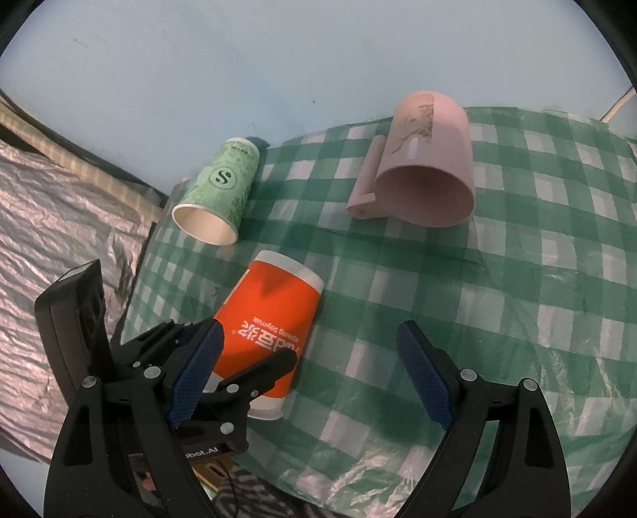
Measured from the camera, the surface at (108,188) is 45.3 cm away.
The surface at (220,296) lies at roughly 27.3 cm from the camera.
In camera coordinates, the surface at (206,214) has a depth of 30.5 cm.
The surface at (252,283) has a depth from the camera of 16.6 cm.
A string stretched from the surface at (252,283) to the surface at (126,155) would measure 53.8 cm.
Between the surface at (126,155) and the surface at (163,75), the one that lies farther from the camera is the surface at (126,155).
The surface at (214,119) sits 30.5 cm from the camera.
